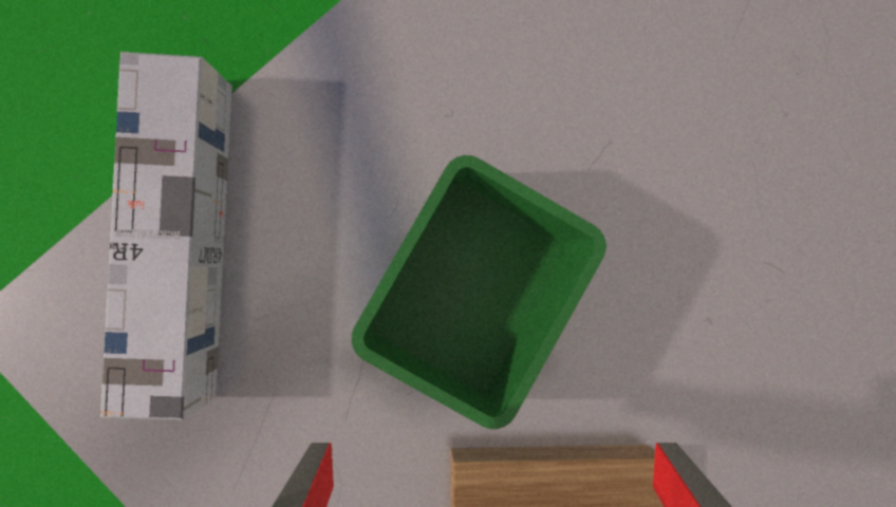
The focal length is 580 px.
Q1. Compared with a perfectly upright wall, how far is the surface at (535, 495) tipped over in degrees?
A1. 90

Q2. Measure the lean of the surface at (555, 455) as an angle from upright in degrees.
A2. 1

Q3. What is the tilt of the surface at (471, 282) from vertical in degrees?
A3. 90

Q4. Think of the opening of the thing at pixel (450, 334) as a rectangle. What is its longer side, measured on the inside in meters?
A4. 0.074

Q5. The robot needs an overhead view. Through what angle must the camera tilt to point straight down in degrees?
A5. 3

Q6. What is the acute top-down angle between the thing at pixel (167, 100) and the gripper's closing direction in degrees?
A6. 87

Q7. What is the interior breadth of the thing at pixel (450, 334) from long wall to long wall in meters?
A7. 0.057

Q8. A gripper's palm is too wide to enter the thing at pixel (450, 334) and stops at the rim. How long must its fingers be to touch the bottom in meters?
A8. 0.042

